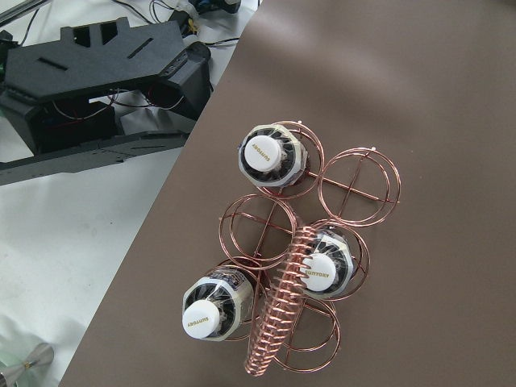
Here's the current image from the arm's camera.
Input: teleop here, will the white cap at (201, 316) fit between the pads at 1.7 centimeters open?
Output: nope
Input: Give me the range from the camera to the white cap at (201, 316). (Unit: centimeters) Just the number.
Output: 33
